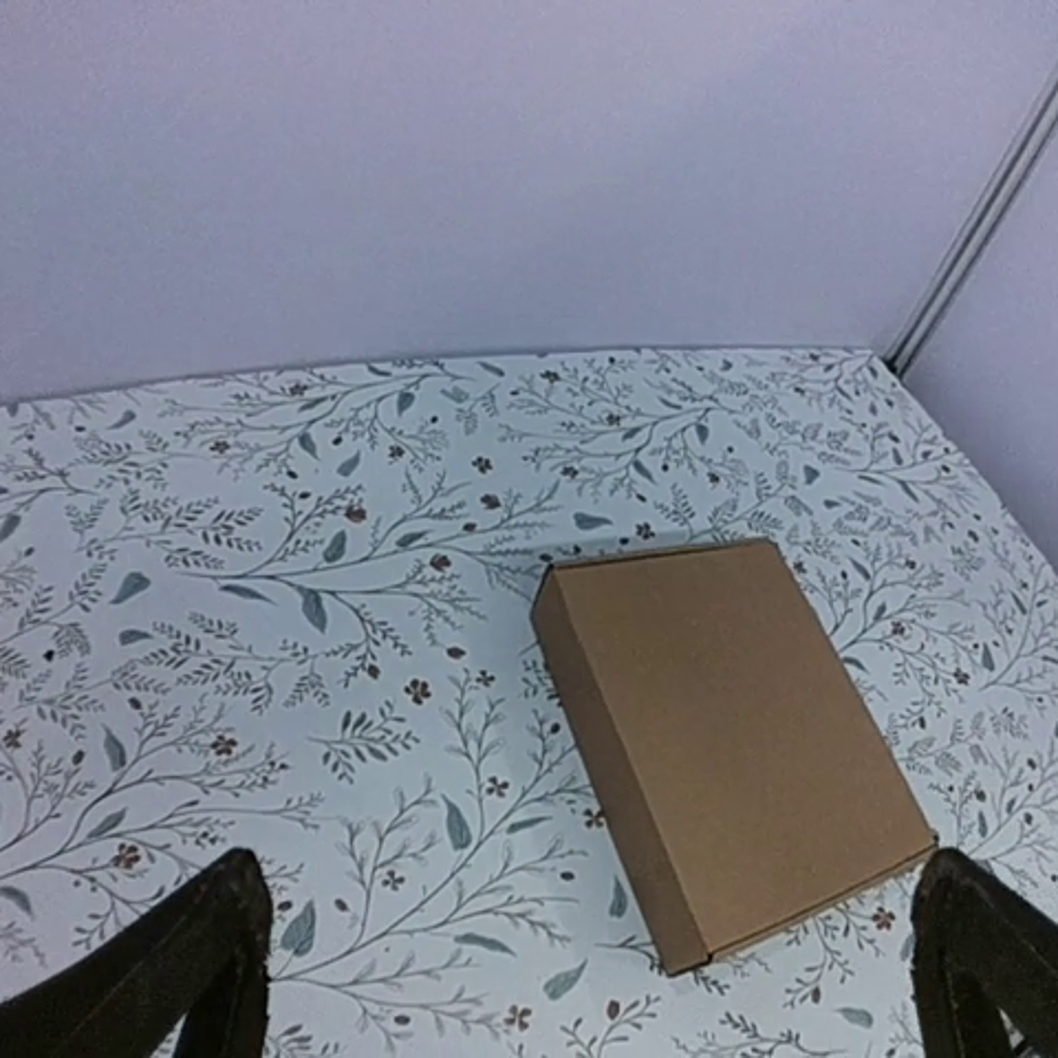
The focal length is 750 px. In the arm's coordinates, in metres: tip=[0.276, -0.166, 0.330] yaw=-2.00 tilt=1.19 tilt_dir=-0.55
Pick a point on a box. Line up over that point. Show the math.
Box: at (752, 792)
Where the gripper would land: (405, 1023)
Gap right in the image ~ 0.179 m
Gap up in the image ~ 0.137 m
Image right, in the arm's axes = (cos(yaw), sin(yaw)) = (cos(-2.00), sin(-2.00)) = (-0.416, -0.909)
Image up, in the arm's axes = (-sin(yaw), cos(yaw)) = (0.909, -0.416)
Move = gap right * image right + gap up * image up = 0.179 * (-0.416, -0.909) + 0.137 * (0.909, -0.416) = (0.050, -0.220) m
Goal = tip + move = (0.276, -0.166) + (0.050, -0.220) = (0.326, -0.386) m
Length of the move = sqrt(0.050**2 + (-0.220)**2) = 0.226 m
Lined up before the move (within 0.02 m)? 0.226 >= 0.02, so no
